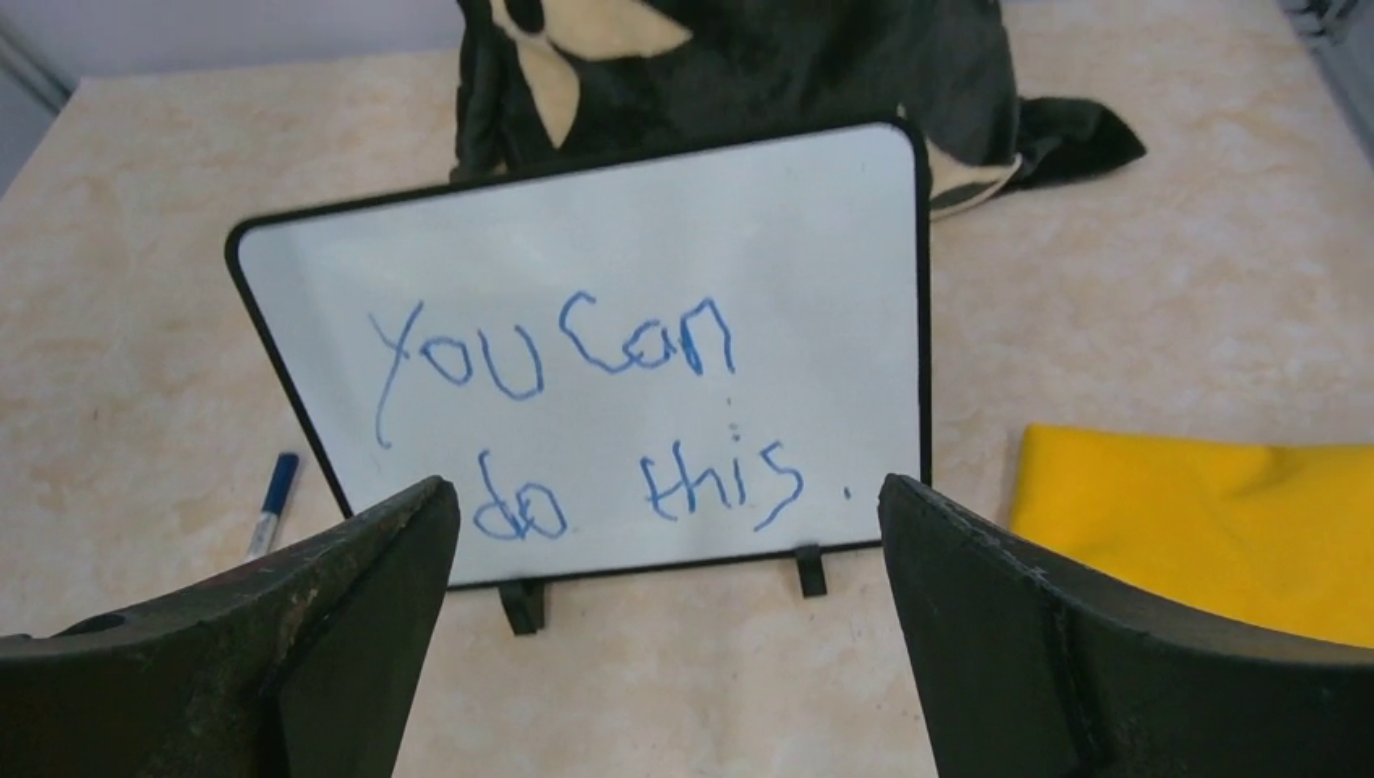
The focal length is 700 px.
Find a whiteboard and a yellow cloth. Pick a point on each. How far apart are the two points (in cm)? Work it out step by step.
Whiteboard: pixel (618, 341), depth ≈ 31.1 cm
Yellow cloth: pixel (1228, 525), depth ≈ 33.0 cm
Gap in the image plane ≈ 30.1 cm
Depth gap = 33.0 − 31.1 = 1.9 cm
Total distance = √(gap in the image plane² + depth gap²) = √(30.1² + 1.9²) = 30.2 cm
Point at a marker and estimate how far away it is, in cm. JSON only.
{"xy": [264, 534], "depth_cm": 43.2}
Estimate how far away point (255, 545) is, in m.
0.428
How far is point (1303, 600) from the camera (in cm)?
30.8
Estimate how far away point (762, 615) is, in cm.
37.8
